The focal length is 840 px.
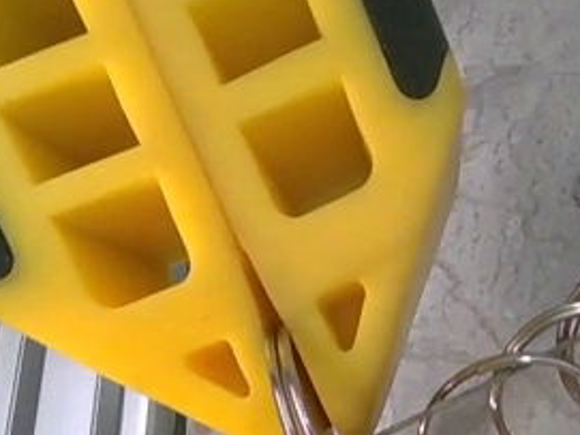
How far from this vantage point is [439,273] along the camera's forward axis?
0.231 meters

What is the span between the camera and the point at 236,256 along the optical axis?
7.9 cm

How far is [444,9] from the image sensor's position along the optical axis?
27.2cm

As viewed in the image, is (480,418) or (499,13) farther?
(499,13)

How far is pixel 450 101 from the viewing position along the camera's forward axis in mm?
79

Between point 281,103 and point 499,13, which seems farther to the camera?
point 499,13

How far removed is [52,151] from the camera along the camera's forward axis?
0.084 metres

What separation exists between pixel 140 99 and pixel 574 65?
19.7cm

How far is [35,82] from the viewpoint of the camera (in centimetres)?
7.8

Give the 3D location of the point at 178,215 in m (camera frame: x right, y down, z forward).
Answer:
(-0.010, 0.000, 0.079)

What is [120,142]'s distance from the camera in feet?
0.288

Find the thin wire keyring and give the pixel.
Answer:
[394,427]

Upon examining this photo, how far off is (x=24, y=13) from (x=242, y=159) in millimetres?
26

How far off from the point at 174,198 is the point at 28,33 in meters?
0.023

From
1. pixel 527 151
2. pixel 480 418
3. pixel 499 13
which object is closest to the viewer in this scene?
pixel 480 418

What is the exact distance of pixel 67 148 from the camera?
0.086 meters

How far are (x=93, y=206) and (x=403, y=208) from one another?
29 mm

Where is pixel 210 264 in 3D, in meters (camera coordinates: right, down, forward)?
(-0.007, 0.004, 0.079)
